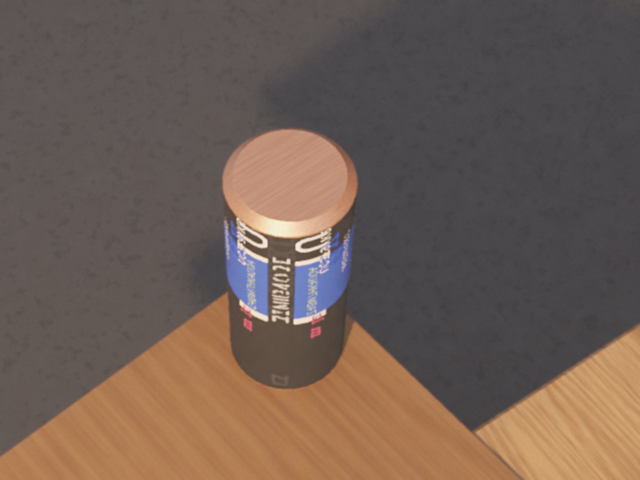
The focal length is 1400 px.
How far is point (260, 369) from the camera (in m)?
0.630
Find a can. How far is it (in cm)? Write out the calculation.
Location: (288, 255)
Edges: (226, 259), (350, 259)
Apparent size = 350 - 226 = 124 px
Physical size ≈ 5.1 cm
Depth = focal length · physical size / apparent size = 1400 · 5.1 / 124 = 57.6 cm
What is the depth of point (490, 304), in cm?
152.5
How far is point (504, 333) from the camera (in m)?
1.505
